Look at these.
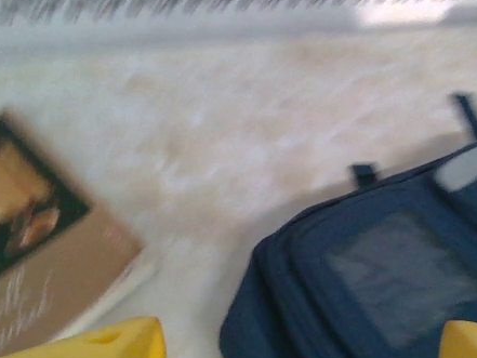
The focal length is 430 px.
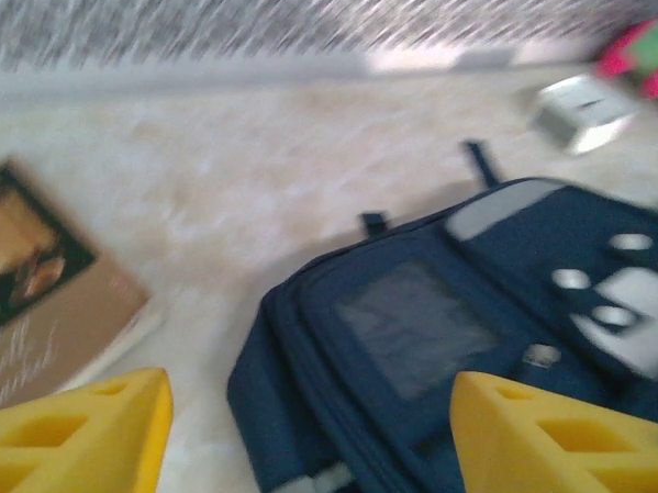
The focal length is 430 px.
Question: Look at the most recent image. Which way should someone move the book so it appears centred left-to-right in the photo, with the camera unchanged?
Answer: Right

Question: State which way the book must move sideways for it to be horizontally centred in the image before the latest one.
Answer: Right

